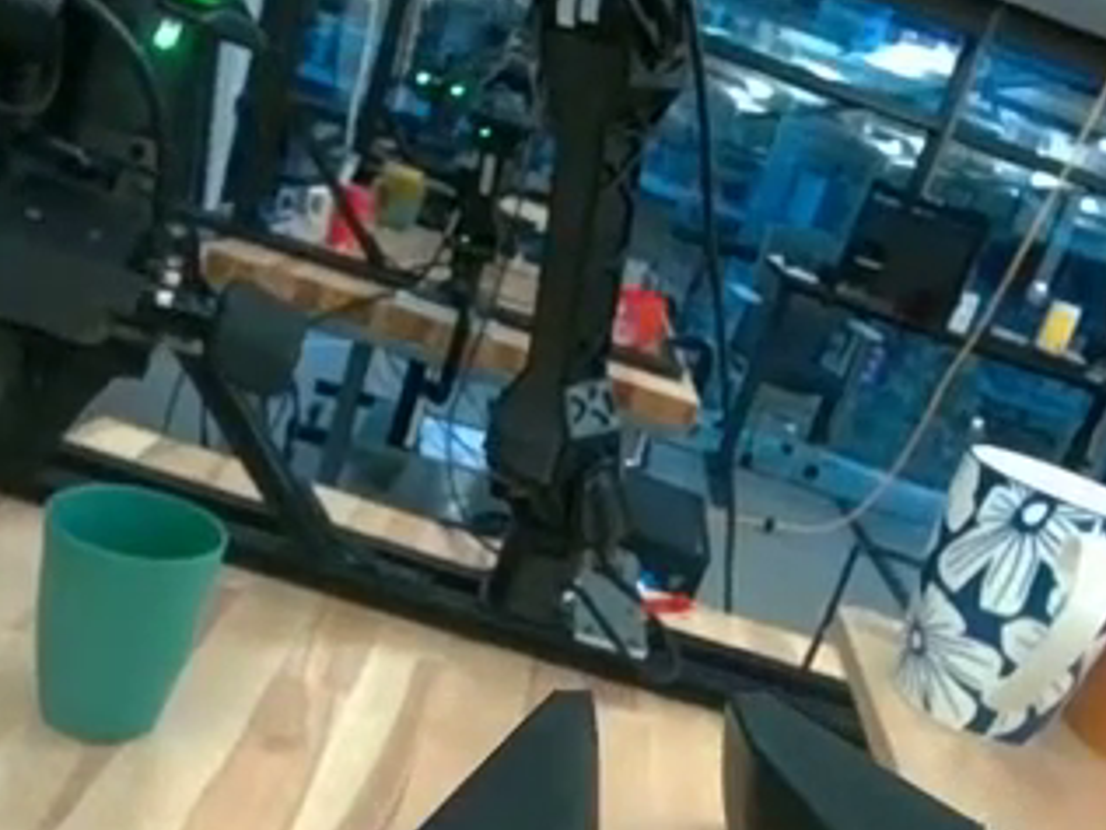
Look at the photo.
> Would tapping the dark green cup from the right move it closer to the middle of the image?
No.
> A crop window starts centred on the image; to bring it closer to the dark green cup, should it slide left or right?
Left.
